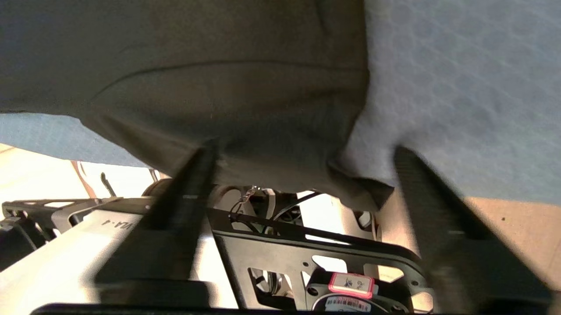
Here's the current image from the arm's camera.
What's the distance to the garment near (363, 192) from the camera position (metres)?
It's about 0.142 metres away.
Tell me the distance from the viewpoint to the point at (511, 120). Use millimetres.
It's about 100 millimetres away.
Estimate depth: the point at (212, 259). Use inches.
Depth: 13.5 inches.
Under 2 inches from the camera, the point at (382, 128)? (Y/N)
N
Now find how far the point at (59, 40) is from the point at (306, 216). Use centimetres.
Roughly 37.7 centimetres.
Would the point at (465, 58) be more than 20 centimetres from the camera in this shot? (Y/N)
N
